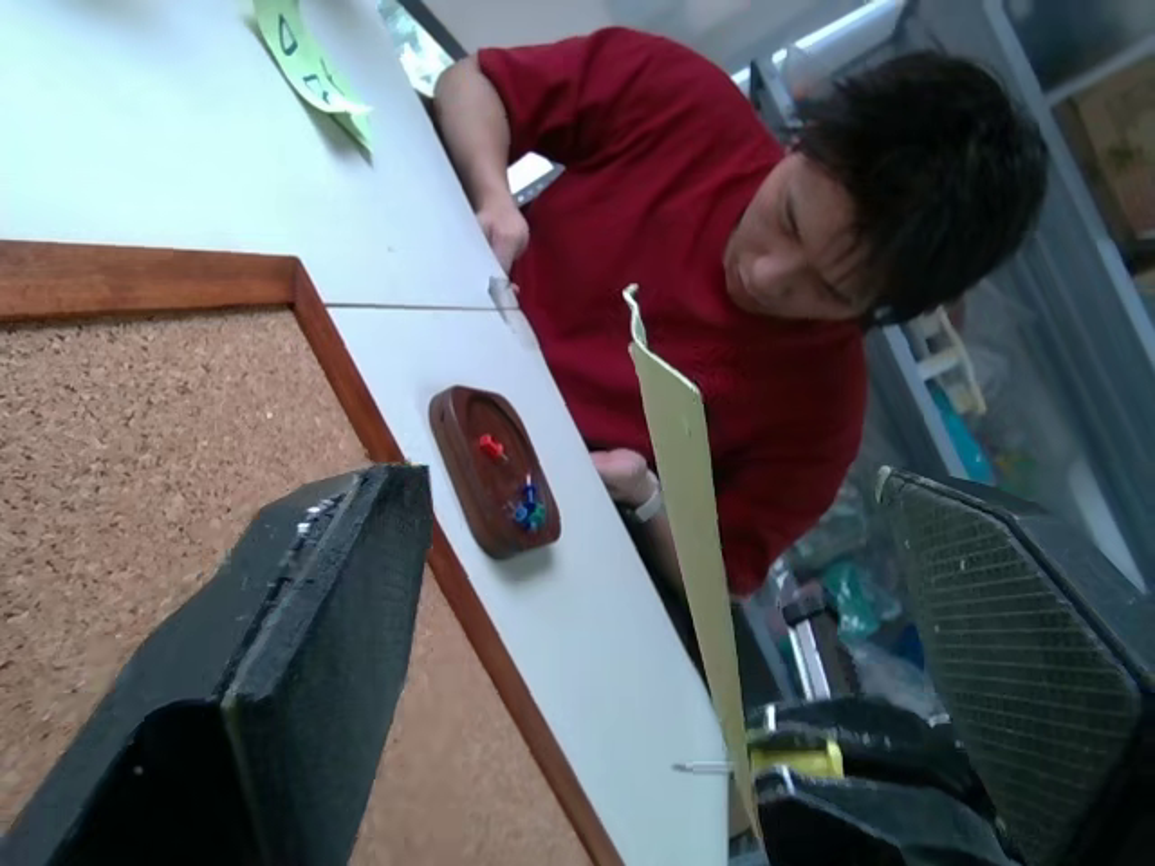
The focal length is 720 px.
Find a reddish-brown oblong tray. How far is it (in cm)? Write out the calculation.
Location: (491, 468)
Endpoints: (460, 386), (526, 550)
Size in the image = √((526 − 460)² + (550 − 386)²) = 177 px
True size ≈ 9.4 cm
Distance from the camera = focal length × true size ÷ size in the image = 720 × 9.4 ÷ 177 = 38.2 cm
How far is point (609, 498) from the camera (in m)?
0.649
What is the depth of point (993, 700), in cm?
7.7
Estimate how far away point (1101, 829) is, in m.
0.063
